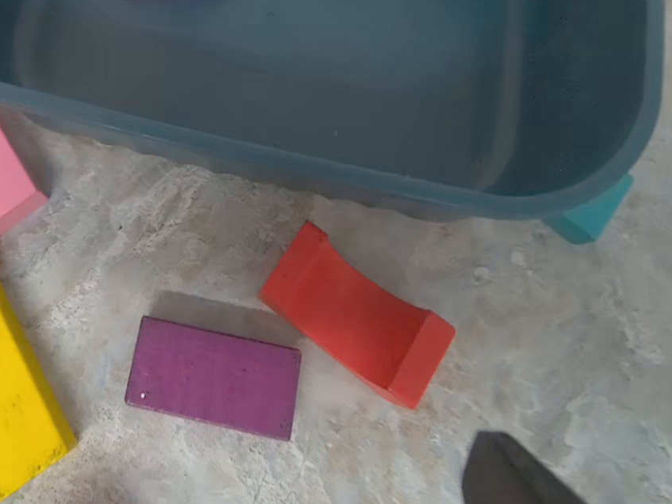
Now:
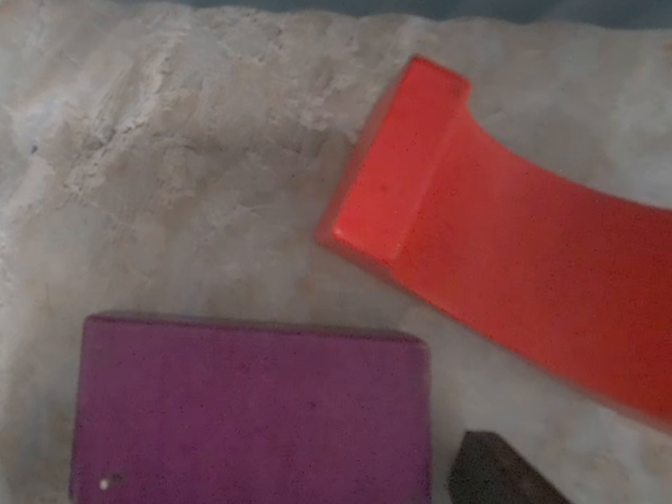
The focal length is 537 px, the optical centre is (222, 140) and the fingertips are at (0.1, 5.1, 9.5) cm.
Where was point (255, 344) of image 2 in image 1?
[221, 341]
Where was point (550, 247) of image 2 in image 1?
[361, 315]
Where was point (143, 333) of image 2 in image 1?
[169, 327]
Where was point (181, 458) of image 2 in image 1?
[180, 388]
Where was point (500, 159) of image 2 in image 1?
[347, 271]
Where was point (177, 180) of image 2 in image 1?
[192, 255]
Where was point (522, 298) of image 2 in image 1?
[344, 336]
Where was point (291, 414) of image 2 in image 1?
[233, 374]
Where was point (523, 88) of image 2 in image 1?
[369, 237]
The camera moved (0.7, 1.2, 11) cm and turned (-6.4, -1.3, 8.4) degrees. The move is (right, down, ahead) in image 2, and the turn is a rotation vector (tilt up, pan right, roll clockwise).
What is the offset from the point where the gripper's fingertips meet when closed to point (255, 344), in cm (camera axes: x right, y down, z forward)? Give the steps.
Same point in image 1: (221, 341)
Lens distortion: small, but non-square pixels can throw off triangulation
Depth by eye: about 9.2 cm
Right of the camera: about 0.6 cm
Down from the camera: about 3.3 cm
Offset = (right, down, depth) - fingertips = (0.6, 3.3, 9.2) - (0.1, 5.1, 9.5) = (0.5, -1.8, -0.3) cm
Would closing now pinch that exact spot? maybe
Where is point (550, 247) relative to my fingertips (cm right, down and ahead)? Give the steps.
Same point in image 1: (361, 315)
Lens distortion: small
Corrected for the turn = (361, 315) rotated by (6.4, 1.3, -8.4) degrees = (389, 230)
Parallax in x = 389 - 550 = -161 px
Pixels from centre = 389 - 222 = 167 px
Depth = (focal length * move right - pixels from centre * move ahead) / parallax = (537 * 0.7 - 167 * 11) / (-161) = (375.9 - 1837) / (-161) = -1461.1 / (-161) = 9.1 cm
Right of the camera = (x - centre x) * depth / focal length = (550 - 222) * 9.1 / 537 = 5.6 cm
Down from the camera = (y - centre y) * depth / focal length = (247 - 140) * 9.1 / 537 = 1.8 cm
Offset = (right, down, depth) - fingertips = (5.6, 1.8, 9.1) - (0.1, 5.1, 9.5) = (5.5, -3.3, -0.4) cm
Would closing now pinch that exact spot? no
